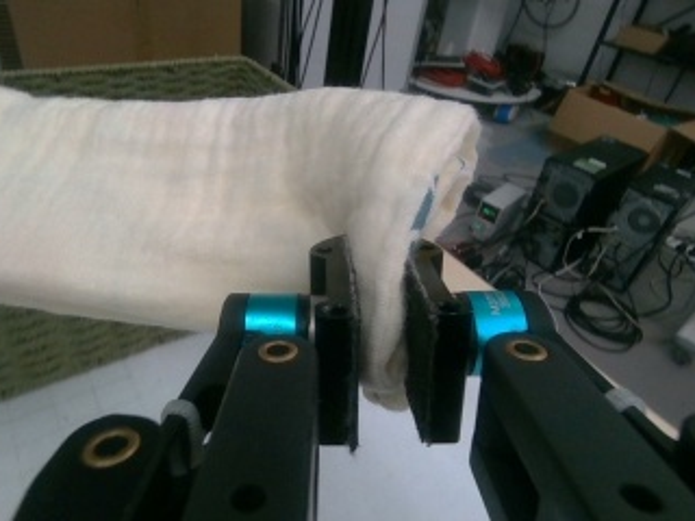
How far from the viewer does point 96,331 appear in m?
0.30

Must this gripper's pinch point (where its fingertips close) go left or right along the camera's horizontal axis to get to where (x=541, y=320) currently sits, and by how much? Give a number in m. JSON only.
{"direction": "right", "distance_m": 0.029}

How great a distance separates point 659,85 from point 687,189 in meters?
1.67

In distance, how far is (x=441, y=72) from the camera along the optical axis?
2745 mm

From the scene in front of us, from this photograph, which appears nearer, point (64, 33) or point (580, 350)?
point (580, 350)

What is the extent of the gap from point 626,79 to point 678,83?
276 millimetres

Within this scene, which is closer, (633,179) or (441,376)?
(441,376)

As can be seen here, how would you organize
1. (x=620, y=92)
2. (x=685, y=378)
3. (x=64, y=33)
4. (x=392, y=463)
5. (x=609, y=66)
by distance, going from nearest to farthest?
1. (x=392, y=463)
2. (x=685, y=378)
3. (x=64, y=33)
4. (x=620, y=92)
5. (x=609, y=66)

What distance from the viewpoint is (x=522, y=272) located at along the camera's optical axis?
1594 millimetres

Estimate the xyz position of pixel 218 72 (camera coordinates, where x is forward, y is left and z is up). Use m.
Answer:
(0.510, 0.142, 0.206)

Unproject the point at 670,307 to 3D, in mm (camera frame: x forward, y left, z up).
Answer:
(1593, -1054, -153)

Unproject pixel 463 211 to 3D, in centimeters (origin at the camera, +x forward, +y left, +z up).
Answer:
(192.3, -46.4, 19.6)

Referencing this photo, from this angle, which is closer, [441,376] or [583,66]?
[441,376]

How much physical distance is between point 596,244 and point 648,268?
34.4cm

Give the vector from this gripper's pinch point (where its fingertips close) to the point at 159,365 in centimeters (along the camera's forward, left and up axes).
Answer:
(21.2, 13.5, -6.8)

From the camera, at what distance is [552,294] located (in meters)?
1.55

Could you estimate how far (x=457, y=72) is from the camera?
275.5cm

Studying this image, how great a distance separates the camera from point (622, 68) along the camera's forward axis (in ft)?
9.49

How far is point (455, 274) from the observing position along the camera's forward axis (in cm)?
47.6

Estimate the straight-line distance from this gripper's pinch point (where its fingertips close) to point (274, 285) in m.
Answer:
0.05

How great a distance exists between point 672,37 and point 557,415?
10.087 feet

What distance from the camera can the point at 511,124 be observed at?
2.77 metres

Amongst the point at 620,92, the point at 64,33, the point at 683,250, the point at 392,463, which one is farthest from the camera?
the point at 620,92

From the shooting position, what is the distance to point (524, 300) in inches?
3.21

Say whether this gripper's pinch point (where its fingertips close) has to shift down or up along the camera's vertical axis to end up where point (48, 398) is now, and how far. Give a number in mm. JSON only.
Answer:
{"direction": "down", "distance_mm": 82}

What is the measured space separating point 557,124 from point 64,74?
2.49m

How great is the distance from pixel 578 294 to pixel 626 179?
406mm
